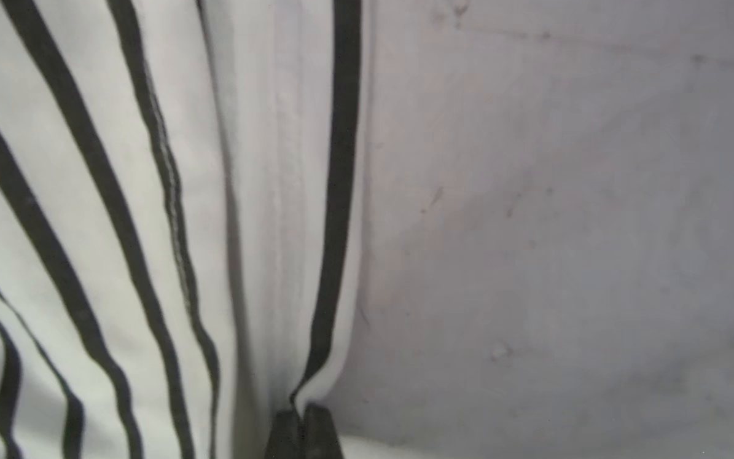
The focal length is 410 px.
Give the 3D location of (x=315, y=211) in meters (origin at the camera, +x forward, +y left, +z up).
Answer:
(0.086, 0.011, 0.004)

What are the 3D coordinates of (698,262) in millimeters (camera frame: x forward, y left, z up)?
(85, -57, -5)

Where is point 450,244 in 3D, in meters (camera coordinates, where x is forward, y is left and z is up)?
(0.088, -0.016, -0.003)

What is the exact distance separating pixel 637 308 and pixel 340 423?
0.218 feet

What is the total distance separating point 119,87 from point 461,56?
6.5cm

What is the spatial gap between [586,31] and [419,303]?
5.6cm

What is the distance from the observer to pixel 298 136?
0.081 m

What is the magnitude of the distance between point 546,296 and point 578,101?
35 millimetres

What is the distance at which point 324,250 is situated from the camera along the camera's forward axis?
3.51 inches

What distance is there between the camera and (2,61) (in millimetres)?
69

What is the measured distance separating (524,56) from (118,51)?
2.94 inches

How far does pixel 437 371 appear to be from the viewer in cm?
9.7

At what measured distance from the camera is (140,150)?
0.078 m

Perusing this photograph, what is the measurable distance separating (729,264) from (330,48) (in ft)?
0.259

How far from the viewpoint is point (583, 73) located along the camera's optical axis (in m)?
0.077

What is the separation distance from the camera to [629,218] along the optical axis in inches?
3.29

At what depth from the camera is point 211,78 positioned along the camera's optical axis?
75 millimetres

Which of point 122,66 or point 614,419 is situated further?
point 614,419

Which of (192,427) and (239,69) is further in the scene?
(192,427)

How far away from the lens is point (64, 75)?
0.071 meters
